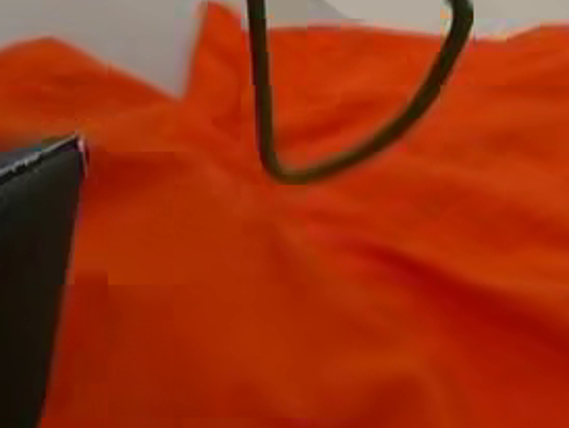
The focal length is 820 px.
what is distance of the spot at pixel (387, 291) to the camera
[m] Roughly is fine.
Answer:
It's roughly 0.26 m from the lens.
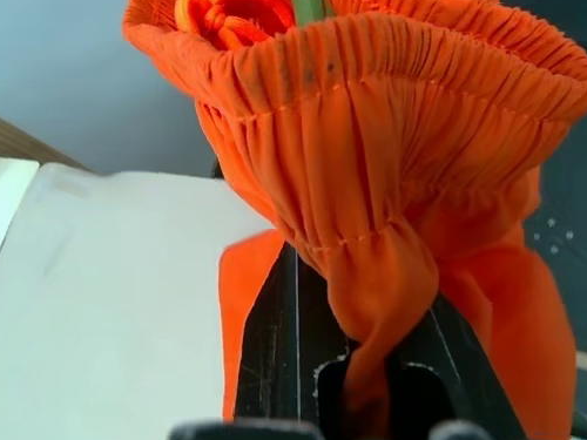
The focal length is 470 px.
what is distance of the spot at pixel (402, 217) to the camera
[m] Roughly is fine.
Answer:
It's roughly 0.06 m from the lens.
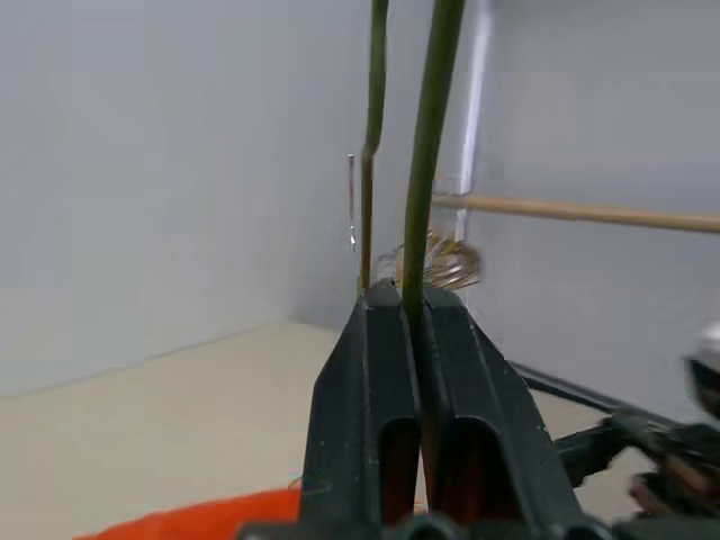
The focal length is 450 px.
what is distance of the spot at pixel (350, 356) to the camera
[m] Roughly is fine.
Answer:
It's roughly 0.07 m from the lens.
